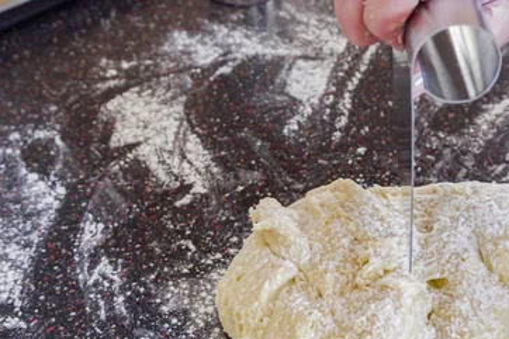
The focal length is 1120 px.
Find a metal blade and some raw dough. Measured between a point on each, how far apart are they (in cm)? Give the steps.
Metal blade: at (404, 134), depth ≈ 68.0 cm
Raw dough: at (402, 317), depth ≈ 55.5 cm
Difference in the image plane ≈ 10.3 cm
Depth difference = 68.0 - 55.5 = 12.5 cm
Total distance = √(difference in the image plane² + depth difference²) = √(10.3² + 12.5²) = 16.2 cm
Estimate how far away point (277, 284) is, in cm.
58.6
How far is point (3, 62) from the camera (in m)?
0.798
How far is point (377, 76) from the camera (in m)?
0.761
